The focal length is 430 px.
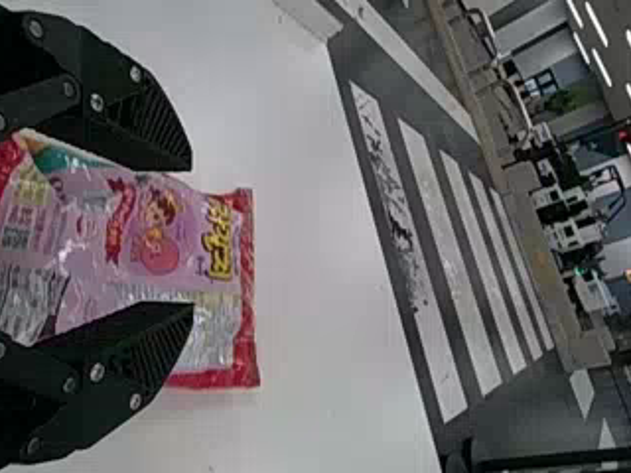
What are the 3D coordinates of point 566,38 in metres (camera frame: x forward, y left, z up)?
(13.928, -8.478, 6.693)

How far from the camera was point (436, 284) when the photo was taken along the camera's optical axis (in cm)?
293.9

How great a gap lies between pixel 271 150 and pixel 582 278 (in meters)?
8.981

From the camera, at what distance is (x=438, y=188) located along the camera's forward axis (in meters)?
3.776

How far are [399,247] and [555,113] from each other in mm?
14241

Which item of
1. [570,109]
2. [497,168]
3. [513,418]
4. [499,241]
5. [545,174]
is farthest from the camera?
[570,109]

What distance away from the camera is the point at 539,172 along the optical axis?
27.228 ft

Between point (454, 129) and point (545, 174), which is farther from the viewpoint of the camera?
point (545, 174)

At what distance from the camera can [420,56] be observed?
5182 mm

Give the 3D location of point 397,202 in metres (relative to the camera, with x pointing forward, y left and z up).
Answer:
(2.887, -0.558, 0.235)

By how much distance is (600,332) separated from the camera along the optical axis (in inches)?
275.44

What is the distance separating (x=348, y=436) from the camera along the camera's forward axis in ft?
1.509

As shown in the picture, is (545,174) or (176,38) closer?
(176,38)

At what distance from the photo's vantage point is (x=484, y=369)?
10.117ft

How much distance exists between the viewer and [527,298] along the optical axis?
5191 mm

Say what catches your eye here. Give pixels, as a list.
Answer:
- bag (154, 237)

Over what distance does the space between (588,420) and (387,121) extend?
5.224 meters

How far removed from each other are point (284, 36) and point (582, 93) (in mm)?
16154
